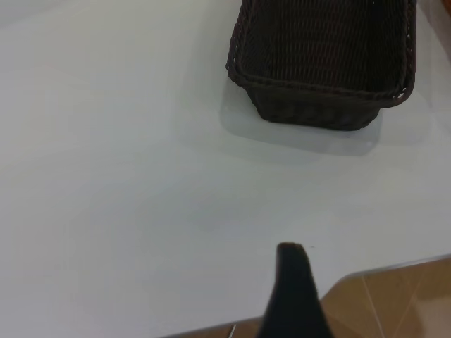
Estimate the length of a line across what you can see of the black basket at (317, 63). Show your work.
Real size ≈ 20.4 cm
Edges: (225, 65), (416, 65)
Apparent size = 416 - 225 = 191 px
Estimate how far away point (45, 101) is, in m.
0.579
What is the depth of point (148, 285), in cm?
46.2
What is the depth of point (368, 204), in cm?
50.0
